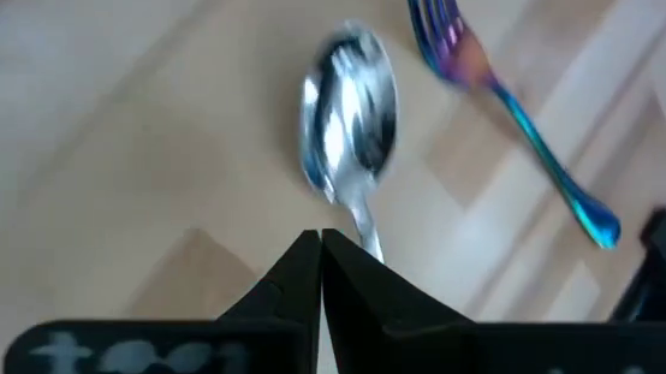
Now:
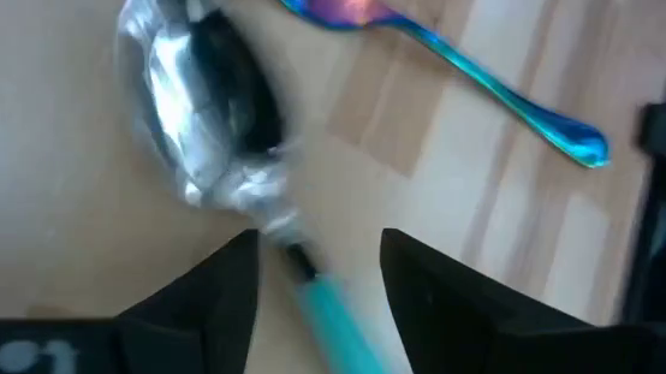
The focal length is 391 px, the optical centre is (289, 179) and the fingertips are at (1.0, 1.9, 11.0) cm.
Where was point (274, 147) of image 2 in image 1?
[377, 168]
